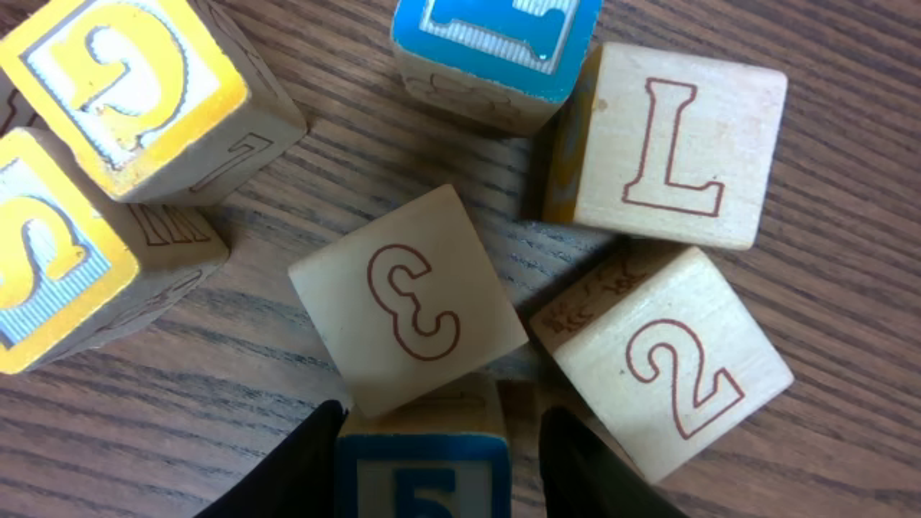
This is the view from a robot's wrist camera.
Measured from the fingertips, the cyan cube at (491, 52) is 7.1 cm away.
